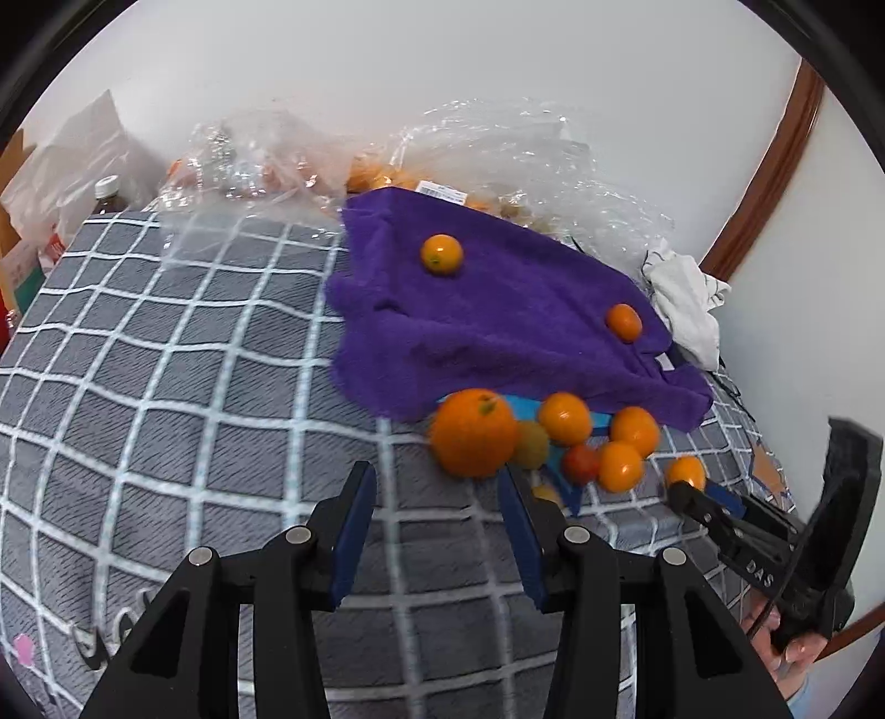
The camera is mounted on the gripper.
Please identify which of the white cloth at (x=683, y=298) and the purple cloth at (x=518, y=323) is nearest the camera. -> The nearer one is the purple cloth.
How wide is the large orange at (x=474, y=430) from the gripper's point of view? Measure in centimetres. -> I'd say 4.1 centimetres.
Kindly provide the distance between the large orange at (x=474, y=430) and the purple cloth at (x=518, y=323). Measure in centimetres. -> Roughly 14.3 centimetres in a straight line.
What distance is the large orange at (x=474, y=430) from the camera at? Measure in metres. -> 0.145 metres or so.
